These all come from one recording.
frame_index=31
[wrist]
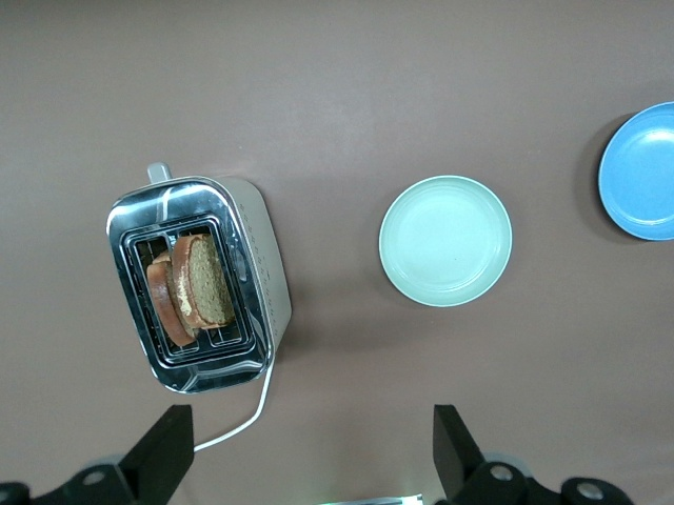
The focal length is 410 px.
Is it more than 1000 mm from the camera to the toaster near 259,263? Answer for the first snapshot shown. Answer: No
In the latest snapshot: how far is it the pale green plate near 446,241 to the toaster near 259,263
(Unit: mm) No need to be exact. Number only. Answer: 295
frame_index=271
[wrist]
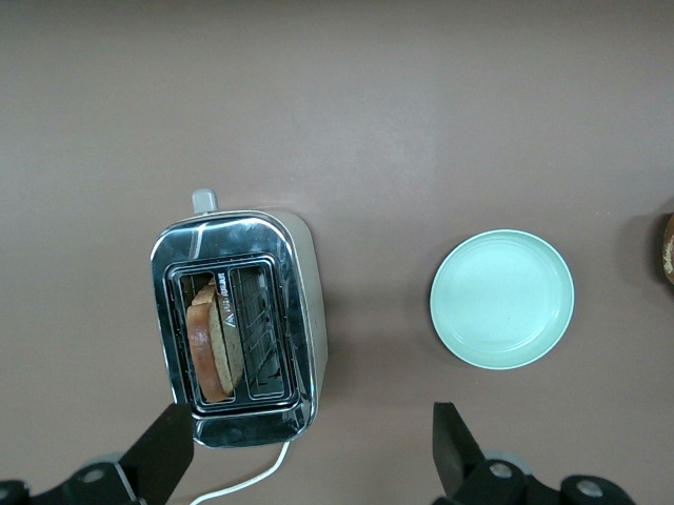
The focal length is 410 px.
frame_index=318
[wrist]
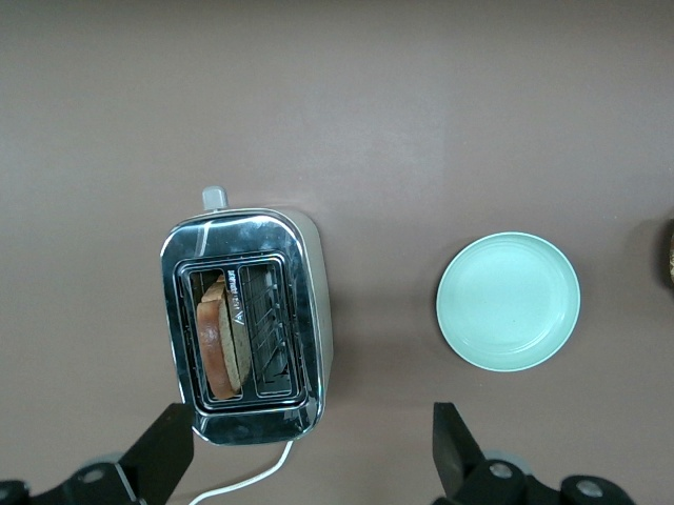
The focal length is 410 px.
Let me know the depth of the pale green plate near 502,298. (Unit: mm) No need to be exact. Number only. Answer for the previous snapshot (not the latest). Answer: 580
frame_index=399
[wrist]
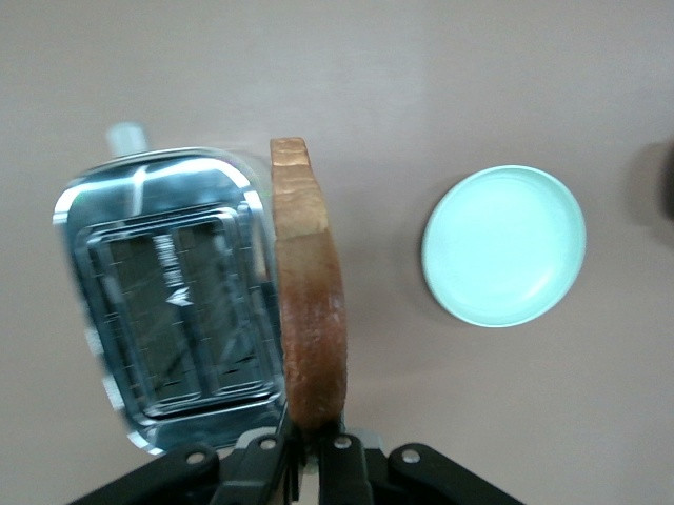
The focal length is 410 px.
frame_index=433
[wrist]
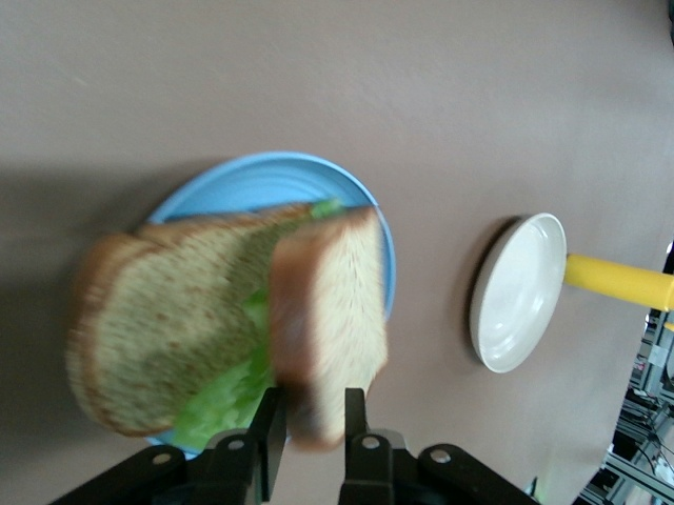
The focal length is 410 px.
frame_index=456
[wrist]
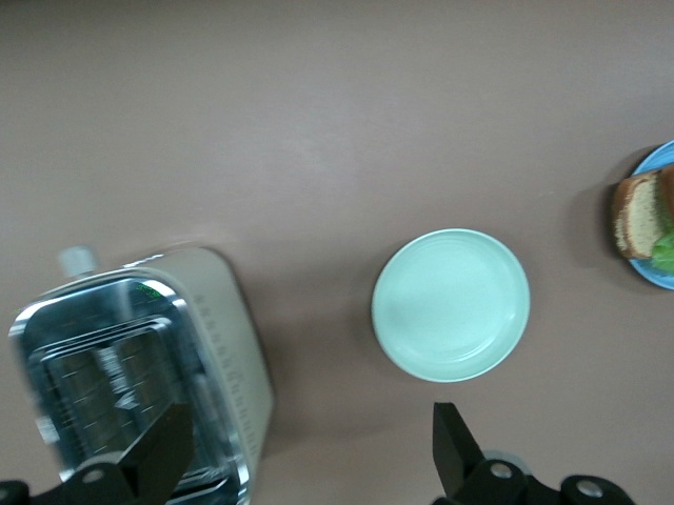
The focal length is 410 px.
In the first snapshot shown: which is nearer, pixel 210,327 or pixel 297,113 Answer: pixel 210,327
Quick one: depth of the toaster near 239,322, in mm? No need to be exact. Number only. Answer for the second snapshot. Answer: 425
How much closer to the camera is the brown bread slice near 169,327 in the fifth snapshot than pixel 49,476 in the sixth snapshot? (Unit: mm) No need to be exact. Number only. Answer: 364
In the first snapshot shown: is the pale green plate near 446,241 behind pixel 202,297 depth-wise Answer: Yes
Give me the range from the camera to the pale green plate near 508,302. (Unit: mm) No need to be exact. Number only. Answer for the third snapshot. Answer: 581
